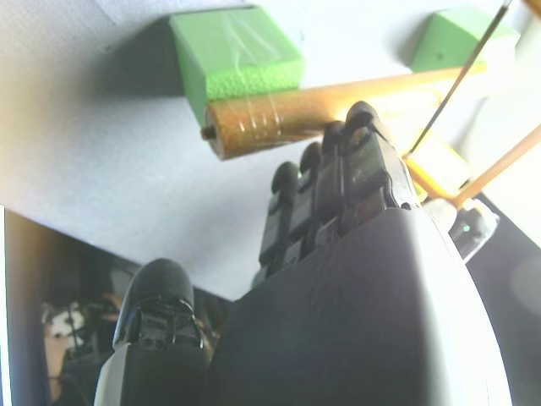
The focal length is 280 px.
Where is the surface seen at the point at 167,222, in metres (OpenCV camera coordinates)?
(-0.125, 0.006, 0.286)

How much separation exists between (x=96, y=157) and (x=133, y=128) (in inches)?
1.40

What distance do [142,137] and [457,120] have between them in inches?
16.66

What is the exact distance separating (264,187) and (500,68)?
24.6 cm

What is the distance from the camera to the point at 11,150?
0.574ft

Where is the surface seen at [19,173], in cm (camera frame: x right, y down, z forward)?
(-18.6, -2.9, 18.7)

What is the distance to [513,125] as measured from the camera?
0.394 m

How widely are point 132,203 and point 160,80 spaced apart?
4.51 inches

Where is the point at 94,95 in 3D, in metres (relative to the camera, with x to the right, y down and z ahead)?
(-0.123, -0.077, 0.174)

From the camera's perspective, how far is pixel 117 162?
0.214 metres

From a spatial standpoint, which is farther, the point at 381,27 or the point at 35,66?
the point at 381,27

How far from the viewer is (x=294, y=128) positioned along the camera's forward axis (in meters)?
0.138

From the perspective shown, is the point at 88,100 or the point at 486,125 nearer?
the point at 88,100

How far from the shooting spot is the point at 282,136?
0.138m

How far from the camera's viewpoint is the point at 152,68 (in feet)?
0.587

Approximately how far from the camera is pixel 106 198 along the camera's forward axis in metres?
0.233

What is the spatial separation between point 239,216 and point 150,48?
0.655 ft

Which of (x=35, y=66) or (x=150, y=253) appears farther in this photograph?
(x=150, y=253)

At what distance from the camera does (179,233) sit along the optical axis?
1.008 feet

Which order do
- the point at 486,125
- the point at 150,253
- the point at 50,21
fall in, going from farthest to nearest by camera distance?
1. the point at 486,125
2. the point at 150,253
3. the point at 50,21

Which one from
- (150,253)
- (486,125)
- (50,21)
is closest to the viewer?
(50,21)

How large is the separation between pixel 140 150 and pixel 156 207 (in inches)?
2.60

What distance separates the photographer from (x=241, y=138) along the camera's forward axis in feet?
0.415
